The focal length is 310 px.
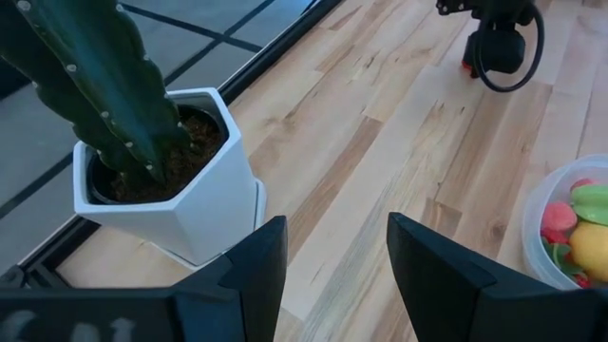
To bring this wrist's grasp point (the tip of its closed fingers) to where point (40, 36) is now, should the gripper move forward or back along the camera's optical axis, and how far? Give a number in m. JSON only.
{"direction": "forward", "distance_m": 0.032}

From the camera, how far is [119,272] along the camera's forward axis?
33.7 centimetres

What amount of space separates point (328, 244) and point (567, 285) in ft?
0.687

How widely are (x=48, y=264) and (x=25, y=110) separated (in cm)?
222.4

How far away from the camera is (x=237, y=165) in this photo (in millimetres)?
261

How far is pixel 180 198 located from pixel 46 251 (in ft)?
0.832

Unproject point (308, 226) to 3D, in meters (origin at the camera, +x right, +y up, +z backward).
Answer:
(0.001, -0.060, -0.350)

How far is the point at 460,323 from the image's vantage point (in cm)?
6.3

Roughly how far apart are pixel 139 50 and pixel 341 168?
0.264 meters

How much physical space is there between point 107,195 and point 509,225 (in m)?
0.391

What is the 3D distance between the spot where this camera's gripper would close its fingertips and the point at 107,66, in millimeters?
162

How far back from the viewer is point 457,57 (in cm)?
50.2

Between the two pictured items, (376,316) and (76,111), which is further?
(376,316)

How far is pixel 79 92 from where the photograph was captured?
0.579 ft

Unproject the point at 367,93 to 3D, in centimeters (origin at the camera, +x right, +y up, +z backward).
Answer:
(9.1, 12.3, -46.9)

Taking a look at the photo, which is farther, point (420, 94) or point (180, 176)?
point (420, 94)

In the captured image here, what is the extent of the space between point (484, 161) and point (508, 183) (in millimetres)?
37

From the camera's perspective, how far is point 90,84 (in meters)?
0.166

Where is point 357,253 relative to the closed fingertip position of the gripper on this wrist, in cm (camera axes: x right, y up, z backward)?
(4.3, -6.5, -21.7)

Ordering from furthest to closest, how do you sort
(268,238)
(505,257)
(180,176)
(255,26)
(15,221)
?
(255,26) → (15,221) → (505,257) → (180,176) → (268,238)

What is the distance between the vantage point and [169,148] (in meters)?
0.243

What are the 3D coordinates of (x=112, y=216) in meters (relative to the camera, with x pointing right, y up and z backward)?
(-0.141, -0.030, -0.221)

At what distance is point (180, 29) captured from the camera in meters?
2.368

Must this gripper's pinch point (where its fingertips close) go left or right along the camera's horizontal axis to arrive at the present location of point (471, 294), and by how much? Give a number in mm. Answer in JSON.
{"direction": "right", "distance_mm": 22}

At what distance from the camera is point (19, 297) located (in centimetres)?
3.5

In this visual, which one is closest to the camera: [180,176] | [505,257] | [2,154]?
[180,176]

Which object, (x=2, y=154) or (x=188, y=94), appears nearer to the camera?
(x=188, y=94)
